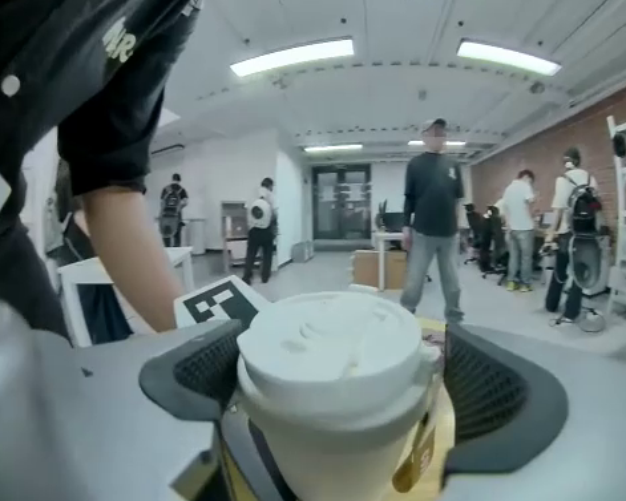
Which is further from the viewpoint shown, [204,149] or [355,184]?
[355,184]

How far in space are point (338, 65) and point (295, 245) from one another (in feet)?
11.243

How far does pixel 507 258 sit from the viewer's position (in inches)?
84.97

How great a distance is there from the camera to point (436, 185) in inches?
48.50

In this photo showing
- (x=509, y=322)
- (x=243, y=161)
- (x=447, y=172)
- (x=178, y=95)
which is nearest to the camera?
(x=447, y=172)

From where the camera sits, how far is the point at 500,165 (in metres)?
3.141

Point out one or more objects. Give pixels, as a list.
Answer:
- lid (334, 355)

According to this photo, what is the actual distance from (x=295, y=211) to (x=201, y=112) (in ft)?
9.362

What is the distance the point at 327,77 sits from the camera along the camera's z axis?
2.135 m

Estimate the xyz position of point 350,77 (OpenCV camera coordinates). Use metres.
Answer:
(0.444, -2.318, 2.096)

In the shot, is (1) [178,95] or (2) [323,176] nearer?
(1) [178,95]

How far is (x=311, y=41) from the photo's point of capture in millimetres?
1219

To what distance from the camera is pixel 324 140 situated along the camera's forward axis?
4249mm

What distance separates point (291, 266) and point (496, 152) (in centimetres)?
531.0

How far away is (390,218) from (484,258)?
1929 mm

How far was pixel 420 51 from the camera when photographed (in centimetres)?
140.8

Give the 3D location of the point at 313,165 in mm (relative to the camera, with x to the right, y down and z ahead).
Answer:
(-37, -2392, 5365)

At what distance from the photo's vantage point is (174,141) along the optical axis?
408.5cm
